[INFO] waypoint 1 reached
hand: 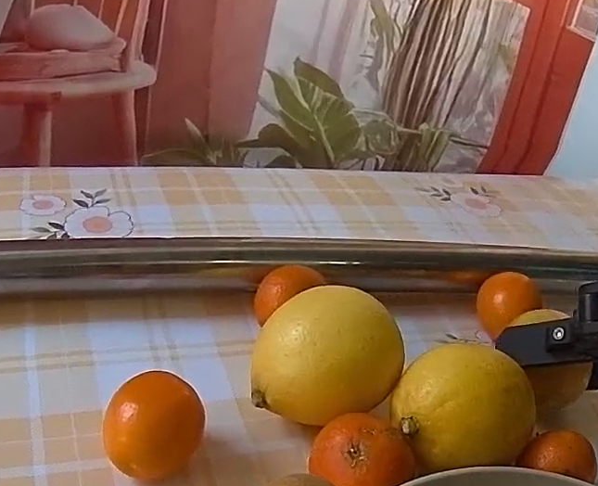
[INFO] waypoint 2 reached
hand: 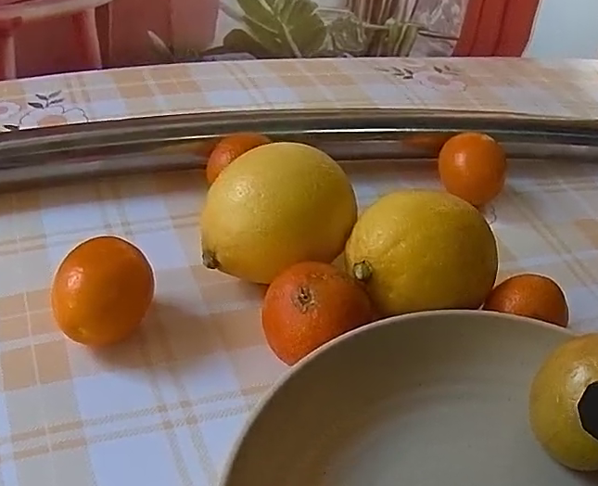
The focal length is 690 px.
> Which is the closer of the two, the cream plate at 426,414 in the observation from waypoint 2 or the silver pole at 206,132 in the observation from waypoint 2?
The cream plate
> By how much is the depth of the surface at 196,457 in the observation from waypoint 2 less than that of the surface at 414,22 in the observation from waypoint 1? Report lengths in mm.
512 mm
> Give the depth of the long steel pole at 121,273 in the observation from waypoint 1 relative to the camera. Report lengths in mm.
312 mm
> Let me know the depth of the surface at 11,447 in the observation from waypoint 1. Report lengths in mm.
240 mm
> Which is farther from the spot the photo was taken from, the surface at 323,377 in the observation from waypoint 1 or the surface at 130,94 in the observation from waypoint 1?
The surface at 130,94 in the observation from waypoint 1
